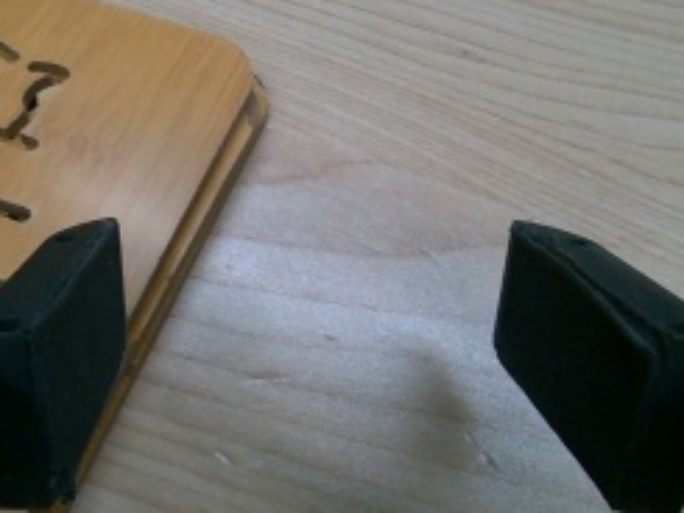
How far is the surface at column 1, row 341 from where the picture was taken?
6.2 centimeters
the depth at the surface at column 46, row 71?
13.2 centimeters
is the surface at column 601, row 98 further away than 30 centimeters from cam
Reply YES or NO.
NO
